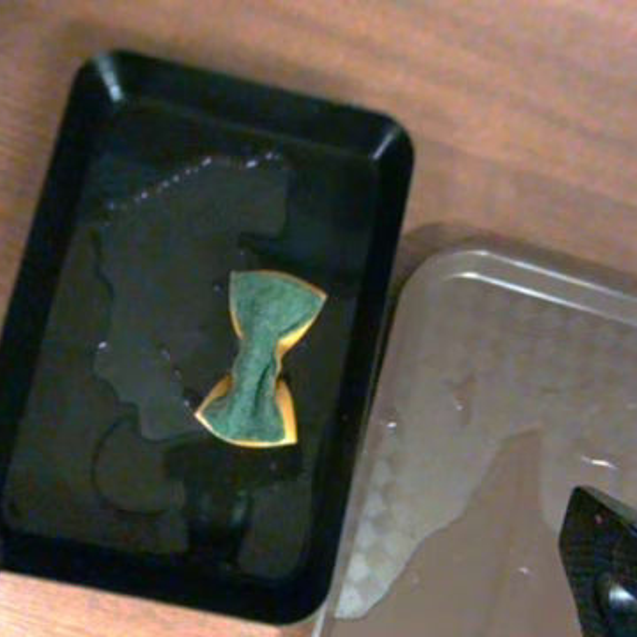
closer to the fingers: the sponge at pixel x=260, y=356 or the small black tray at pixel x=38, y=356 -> the sponge
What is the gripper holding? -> Nothing that can be seen.
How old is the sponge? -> Can't tell from the photo.
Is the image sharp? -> No, it's somewhat blurry.
